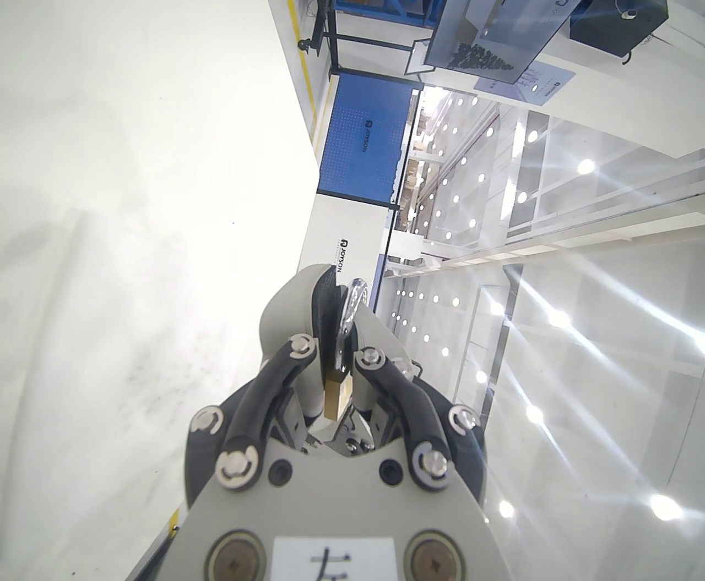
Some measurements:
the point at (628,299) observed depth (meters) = 2.96
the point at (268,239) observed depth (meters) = 0.41
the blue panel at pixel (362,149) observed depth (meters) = 2.81
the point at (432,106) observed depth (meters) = 5.01
